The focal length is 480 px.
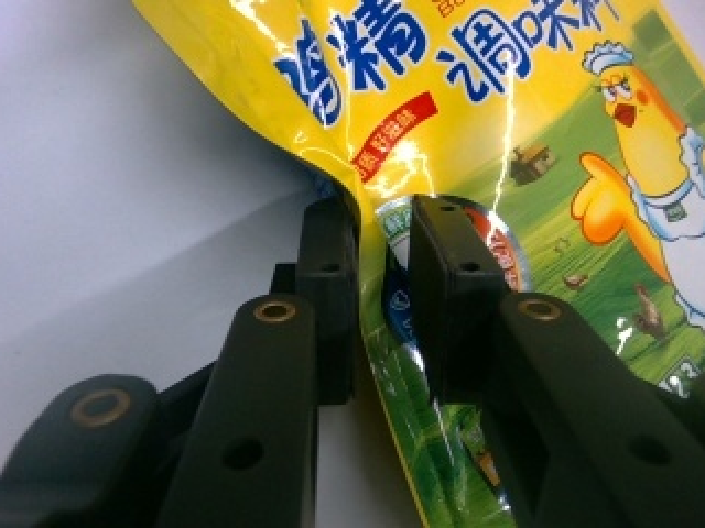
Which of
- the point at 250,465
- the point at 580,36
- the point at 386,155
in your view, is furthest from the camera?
the point at 580,36

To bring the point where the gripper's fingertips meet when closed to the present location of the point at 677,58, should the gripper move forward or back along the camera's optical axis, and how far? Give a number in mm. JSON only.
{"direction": "forward", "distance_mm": 32}

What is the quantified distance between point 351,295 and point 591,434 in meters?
0.04

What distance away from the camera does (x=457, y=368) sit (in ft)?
0.25

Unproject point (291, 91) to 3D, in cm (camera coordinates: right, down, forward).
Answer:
(-1.1, -3.2, 8.9)

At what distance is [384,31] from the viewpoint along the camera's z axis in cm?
11.0

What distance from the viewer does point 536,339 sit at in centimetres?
6.4

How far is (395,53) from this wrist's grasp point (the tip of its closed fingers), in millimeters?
44

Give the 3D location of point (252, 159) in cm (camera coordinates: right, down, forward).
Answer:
(-2.2, -2.3, 10.5)

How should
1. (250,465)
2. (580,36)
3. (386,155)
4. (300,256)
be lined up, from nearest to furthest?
(250,465) → (300,256) → (386,155) → (580,36)

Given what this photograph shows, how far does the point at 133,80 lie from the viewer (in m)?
0.10

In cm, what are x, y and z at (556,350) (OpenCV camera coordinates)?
(2.6, 1.1, 6.2)

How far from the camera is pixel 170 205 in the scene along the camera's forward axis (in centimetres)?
9.7

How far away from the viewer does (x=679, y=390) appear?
0.339ft

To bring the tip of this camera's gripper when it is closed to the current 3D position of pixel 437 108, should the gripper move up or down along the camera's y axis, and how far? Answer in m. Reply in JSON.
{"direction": "up", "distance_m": 0.030}

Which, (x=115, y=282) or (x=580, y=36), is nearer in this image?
(x=115, y=282)

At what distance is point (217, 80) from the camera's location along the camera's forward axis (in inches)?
3.30

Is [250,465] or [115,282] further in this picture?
[115,282]

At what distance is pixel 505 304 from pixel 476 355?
1.0 cm

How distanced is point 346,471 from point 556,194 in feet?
0.25

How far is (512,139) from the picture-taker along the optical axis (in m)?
0.11

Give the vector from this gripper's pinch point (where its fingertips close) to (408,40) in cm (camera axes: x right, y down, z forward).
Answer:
(0.9, -4.7, 0.3)

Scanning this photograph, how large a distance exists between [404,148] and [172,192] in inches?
1.94

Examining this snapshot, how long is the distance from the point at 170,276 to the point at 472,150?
69 millimetres

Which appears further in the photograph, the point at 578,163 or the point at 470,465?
the point at 578,163

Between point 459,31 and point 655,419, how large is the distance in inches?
3.77

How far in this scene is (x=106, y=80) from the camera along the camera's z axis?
9.7 cm
